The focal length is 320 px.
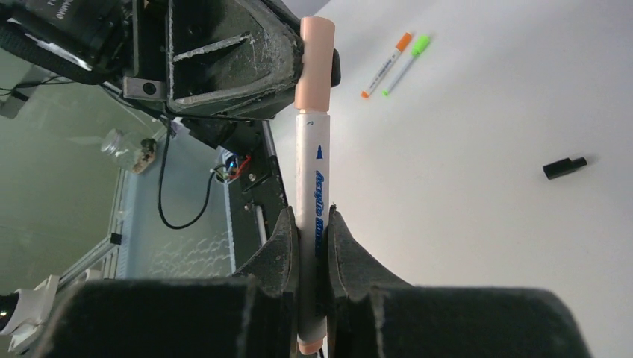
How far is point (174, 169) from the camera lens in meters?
0.792

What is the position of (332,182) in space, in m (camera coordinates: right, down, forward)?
(0.020, 0.005, 0.484)

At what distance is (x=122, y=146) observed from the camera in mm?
836

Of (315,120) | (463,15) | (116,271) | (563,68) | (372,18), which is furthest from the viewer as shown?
(116,271)

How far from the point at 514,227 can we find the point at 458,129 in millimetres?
137

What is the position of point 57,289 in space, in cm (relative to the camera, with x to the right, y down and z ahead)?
(-71.4, 30.1, 86.6)

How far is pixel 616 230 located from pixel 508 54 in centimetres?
23.7

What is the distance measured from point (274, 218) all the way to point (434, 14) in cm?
41.0

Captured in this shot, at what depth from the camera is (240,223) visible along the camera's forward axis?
0.562 m

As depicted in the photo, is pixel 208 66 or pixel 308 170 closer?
pixel 308 170

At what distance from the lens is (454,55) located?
1.463 ft

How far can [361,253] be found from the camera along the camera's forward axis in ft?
0.307

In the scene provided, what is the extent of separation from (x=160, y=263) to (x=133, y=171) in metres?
0.363

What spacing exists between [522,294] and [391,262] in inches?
14.32

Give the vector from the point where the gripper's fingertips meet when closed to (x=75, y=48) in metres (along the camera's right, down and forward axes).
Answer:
(-0.151, -0.099, 0.049)

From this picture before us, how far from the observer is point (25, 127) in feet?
4.268

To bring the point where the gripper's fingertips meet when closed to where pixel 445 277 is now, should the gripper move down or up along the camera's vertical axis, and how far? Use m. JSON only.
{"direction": "down", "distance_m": 0.087}

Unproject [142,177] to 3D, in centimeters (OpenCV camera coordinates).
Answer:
(-48.8, -0.4, 88.2)

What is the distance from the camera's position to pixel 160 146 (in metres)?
0.889

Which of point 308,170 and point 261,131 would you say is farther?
point 261,131

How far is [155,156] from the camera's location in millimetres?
882

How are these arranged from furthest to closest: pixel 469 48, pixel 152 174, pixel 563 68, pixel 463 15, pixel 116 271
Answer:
pixel 152 174
pixel 116 271
pixel 463 15
pixel 469 48
pixel 563 68

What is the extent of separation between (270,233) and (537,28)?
45.8 cm

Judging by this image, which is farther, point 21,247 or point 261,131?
point 21,247

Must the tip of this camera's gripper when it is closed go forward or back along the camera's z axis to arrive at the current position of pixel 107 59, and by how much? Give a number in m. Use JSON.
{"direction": "forward", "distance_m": 0.066}

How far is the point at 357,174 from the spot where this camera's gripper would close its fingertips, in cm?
31.8

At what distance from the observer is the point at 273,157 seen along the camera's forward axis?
58.4cm
